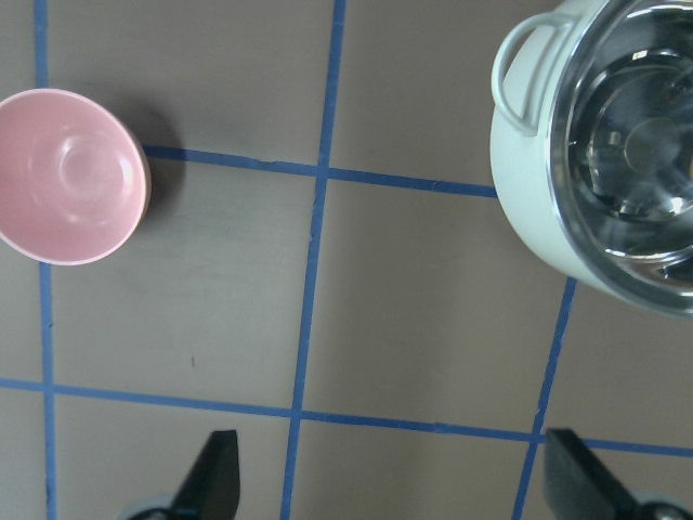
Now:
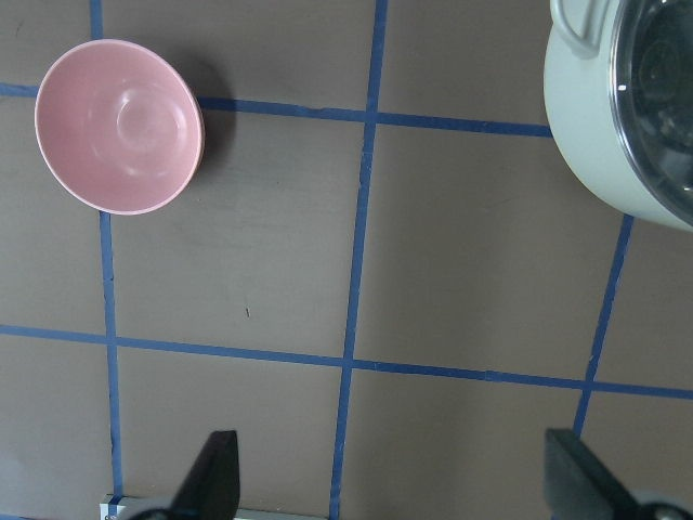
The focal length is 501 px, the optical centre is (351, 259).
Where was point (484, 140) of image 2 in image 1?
[434, 197]
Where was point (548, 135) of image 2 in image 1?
[495, 197]
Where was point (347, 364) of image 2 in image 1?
[295, 415]
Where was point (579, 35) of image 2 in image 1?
[519, 115]
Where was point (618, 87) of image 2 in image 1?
[553, 167]
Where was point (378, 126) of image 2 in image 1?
[329, 181]
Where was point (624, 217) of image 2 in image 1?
[567, 277]
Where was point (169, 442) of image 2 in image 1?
[108, 494]
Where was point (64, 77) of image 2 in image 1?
[2, 124]
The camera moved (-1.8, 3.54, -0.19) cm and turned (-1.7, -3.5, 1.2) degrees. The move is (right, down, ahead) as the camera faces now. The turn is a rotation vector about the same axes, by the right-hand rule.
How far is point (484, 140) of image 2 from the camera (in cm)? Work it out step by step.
Match in image 1: (434, 197)
Lens distortion: small
With the camera's turn undone = (434, 197) rotated by (1.7, 3.5, -1.2) degrees = (465, 179)
Shift in y = 179 - 140 = 39 px
Pixels from centre = 179 - 259 = -80 px
Depth = (focal length * move down - pixels from centre * move ahead) / shift = (501 * 3.54 - (-80) * (-0.19)) / 39 = (1773.54 - 15.2) / 39 = 1758.34 / 39 = 45.1 cm
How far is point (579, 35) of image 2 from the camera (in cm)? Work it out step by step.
Match in image 1: (519, 115)
Lens distortion: small
With the camera's turn undone = (519, 115) rotated by (1.7, 3.5, -1.2) degrees = (552, 91)
Shift in y = 91 - 35 = 56 px
Pixels from centre = 91 - 259 = -168 px
Depth = (focal length * move down - pixels from centre * move ahead) / shift = (501 * 3.54 - (-168) * (-0.19)) / 56 = (1773.54 - 31.92) / 56 = 1741.62 / 56 = 31.1 cm
